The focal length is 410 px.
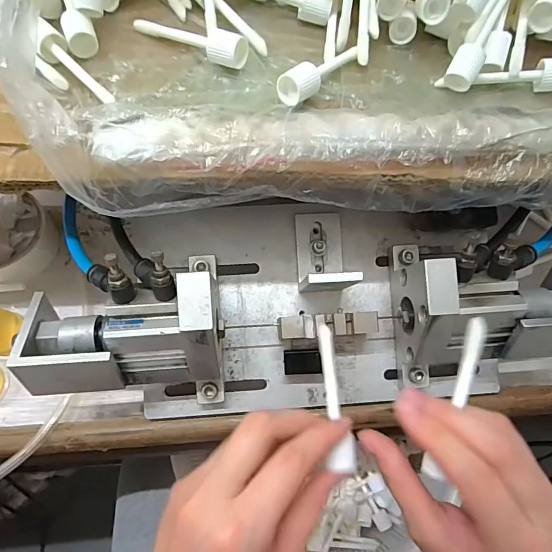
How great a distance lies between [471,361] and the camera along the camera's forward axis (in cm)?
20.6

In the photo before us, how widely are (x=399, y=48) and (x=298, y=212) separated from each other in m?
0.130

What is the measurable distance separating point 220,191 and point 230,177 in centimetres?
1.9

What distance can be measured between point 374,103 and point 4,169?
0.225 meters

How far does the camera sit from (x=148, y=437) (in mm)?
307

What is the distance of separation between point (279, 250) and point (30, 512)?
942mm

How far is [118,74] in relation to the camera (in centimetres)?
27.2

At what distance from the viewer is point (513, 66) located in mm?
277

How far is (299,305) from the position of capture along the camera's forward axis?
1.059ft

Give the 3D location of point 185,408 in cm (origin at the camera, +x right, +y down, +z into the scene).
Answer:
(-6.9, 10.2, 30.7)

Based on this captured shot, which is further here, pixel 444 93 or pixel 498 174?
pixel 444 93

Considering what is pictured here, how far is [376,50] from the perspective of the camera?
295mm

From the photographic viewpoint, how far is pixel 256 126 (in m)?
0.237

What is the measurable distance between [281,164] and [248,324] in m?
0.135

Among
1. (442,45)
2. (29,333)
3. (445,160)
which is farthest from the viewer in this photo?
(442,45)

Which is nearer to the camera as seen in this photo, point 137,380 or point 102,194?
point 102,194

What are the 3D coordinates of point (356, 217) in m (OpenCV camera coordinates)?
(0.063, -0.045, 0.330)

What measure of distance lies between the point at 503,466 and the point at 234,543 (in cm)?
12.3

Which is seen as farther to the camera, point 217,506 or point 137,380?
point 137,380

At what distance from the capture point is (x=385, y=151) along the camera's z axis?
0.778 ft

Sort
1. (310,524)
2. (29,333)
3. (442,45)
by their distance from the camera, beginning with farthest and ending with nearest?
1. (442,45)
2. (29,333)
3. (310,524)

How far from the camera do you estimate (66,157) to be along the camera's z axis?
0.736 ft

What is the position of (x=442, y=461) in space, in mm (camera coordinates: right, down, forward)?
(76, 86, 181)
